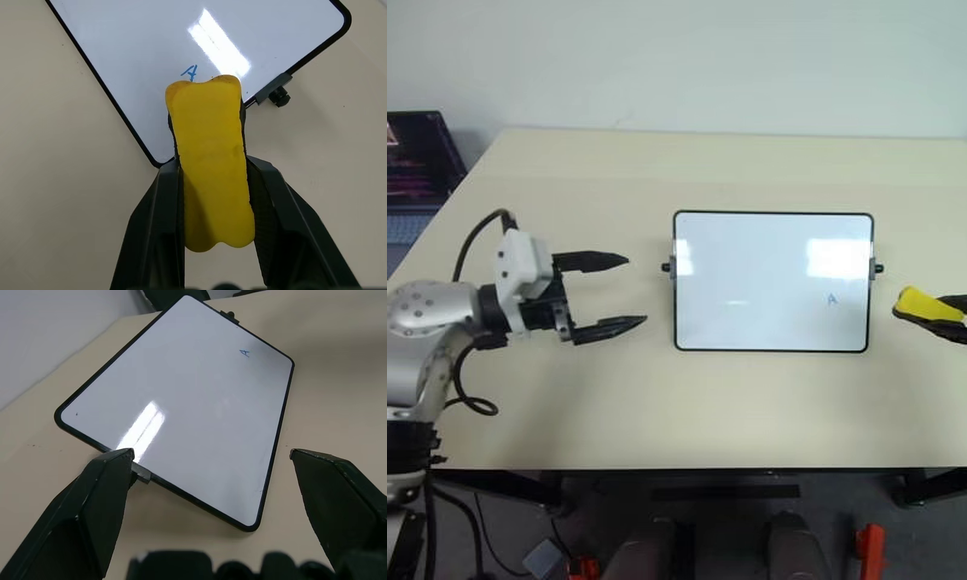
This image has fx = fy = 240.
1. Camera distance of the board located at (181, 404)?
Around 25.0 centimeters
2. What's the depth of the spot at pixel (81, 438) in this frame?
Around 19.6 centimeters
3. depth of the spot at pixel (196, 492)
Around 20.9 centimeters
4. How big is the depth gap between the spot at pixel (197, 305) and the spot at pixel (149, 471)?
Around 15.0 centimeters
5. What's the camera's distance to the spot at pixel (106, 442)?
Around 20.2 centimeters
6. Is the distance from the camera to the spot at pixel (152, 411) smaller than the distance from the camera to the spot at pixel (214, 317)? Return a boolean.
True
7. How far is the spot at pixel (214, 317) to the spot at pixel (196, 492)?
Around 27.1 centimeters
